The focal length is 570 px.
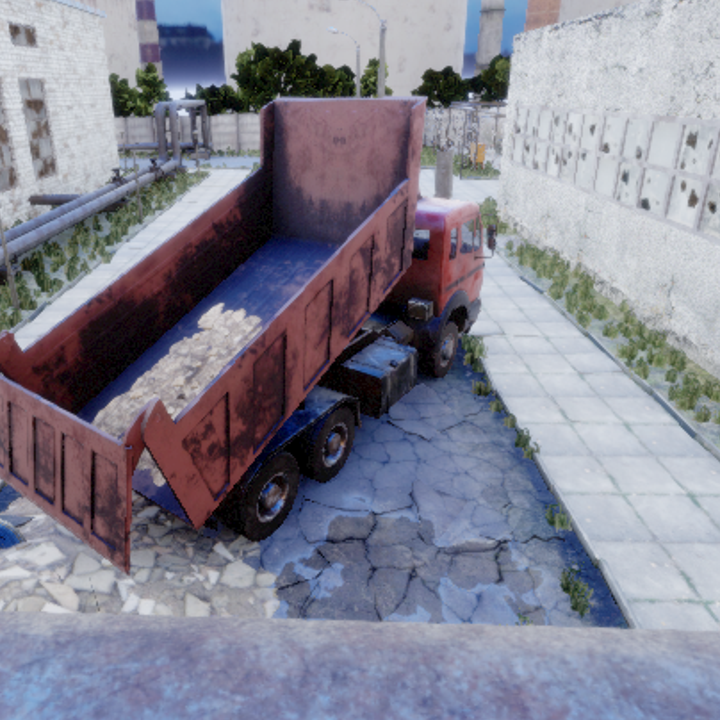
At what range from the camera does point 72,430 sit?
583 cm

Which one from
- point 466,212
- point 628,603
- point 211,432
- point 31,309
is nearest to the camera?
point 211,432

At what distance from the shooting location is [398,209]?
892 cm

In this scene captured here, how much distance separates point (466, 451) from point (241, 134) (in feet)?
173

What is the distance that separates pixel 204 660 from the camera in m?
0.75

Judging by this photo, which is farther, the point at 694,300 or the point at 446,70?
the point at 446,70

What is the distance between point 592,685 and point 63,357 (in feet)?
27.2

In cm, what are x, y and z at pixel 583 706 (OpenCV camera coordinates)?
(25, 39, 74)

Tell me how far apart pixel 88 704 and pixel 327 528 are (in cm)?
822

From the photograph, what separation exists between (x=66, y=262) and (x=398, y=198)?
54.5 feet

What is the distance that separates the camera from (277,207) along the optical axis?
1077 cm

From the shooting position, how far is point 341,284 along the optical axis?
795 centimetres

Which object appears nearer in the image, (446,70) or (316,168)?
(316,168)

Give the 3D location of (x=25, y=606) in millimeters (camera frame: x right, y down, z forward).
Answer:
(-3564, 2604, 5934)

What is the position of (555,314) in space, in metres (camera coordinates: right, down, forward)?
(5.29, -1.36, 16.65)

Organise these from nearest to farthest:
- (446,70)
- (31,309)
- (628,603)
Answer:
1. (628,603)
2. (31,309)
3. (446,70)

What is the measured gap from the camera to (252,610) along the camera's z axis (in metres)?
7.27

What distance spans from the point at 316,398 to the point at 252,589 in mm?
2878

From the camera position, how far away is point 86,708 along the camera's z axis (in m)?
0.67

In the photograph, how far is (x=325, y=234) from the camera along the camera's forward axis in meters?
10.4

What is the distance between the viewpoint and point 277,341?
7.03 metres

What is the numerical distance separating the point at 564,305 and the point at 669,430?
20.8 feet

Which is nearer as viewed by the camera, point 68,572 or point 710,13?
point 68,572
